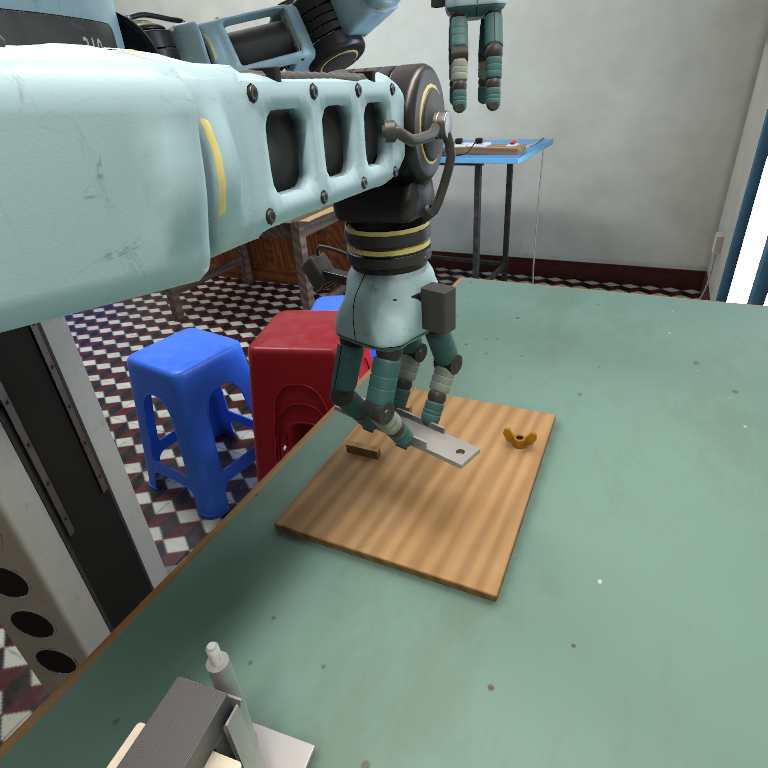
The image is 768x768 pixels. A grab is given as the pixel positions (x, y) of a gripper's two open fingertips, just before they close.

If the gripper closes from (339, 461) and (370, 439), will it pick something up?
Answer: Yes

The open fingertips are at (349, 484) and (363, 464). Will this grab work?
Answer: No

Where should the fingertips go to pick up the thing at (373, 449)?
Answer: [[338, 442], [392, 462]]

